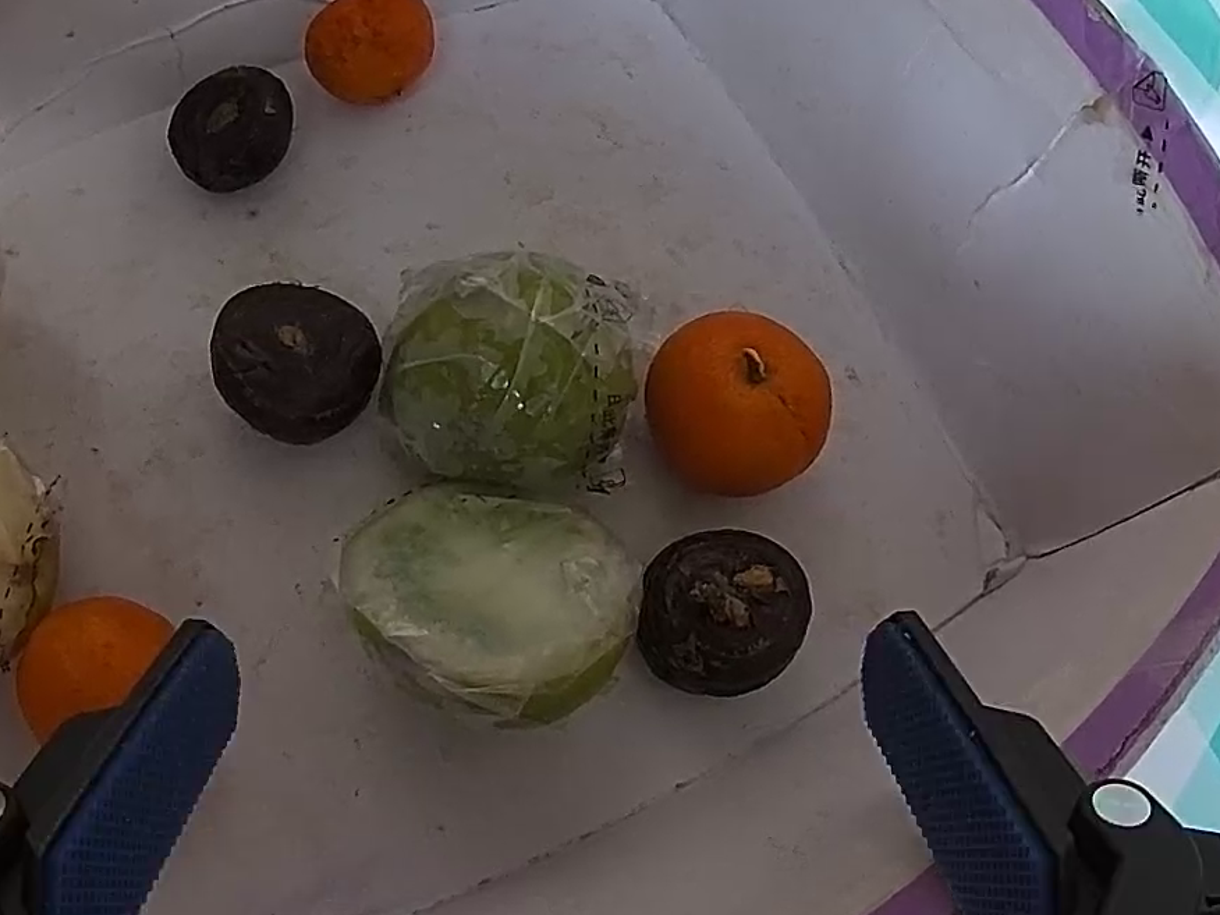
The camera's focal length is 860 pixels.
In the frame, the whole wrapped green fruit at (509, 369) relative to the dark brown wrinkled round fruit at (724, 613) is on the left.
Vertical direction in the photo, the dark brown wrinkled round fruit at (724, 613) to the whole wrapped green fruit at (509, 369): up.
